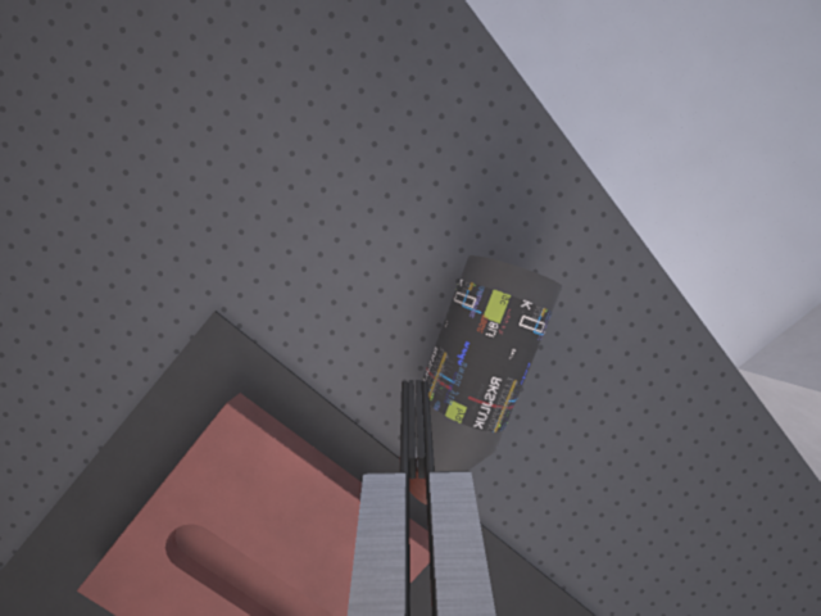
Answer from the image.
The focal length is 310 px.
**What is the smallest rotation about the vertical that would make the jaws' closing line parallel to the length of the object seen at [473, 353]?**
69 deg

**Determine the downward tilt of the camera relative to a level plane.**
83 deg

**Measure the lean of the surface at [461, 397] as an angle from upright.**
68 deg

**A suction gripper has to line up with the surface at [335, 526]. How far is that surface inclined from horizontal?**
0 deg

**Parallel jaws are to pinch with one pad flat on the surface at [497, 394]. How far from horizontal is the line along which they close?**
76 deg

